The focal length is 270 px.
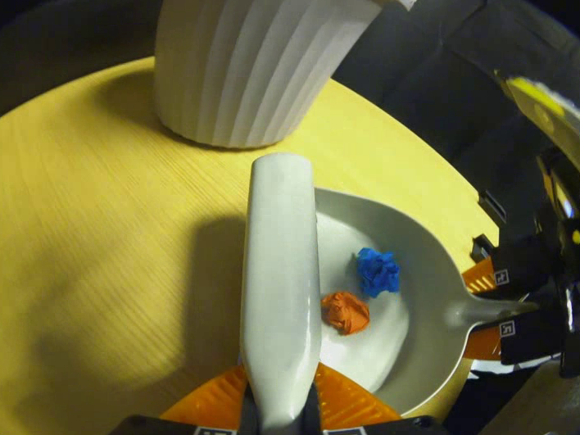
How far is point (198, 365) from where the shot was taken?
0.439 feet

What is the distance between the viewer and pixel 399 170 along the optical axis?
33.2cm

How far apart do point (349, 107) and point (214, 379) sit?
42.6 cm

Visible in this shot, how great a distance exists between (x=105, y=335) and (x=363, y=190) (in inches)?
11.00

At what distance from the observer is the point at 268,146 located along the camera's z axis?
0.263 m

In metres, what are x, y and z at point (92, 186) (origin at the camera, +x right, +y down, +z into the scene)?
(-0.160, -0.035, 0.170)

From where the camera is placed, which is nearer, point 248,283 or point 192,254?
point 248,283

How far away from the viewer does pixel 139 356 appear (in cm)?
12.2

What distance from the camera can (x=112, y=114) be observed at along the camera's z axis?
8.53 inches

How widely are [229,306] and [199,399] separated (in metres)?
0.086

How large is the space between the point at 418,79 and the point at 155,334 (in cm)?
82.6

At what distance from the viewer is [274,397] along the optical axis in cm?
8.3

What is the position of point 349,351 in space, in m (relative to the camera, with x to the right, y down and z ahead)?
(0.048, 0.116, 0.175)

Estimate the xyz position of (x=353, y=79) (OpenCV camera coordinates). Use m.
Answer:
(0.190, -0.470, 0.666)

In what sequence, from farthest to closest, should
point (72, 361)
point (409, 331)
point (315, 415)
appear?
1. point (409, 331)
2. point (72, 361)
3. point (315, 415)

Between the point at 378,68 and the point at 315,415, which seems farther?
the point at 378,68

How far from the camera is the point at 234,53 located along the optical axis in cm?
13.7

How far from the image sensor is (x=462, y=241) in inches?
12.58

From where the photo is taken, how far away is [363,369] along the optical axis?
0.169 meters

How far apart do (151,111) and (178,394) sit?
29.7 cm

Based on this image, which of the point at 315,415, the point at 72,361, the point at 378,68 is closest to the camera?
the point at 315,415

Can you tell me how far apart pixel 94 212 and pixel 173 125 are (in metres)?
0.112

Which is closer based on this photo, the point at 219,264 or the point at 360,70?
the point at 219,264
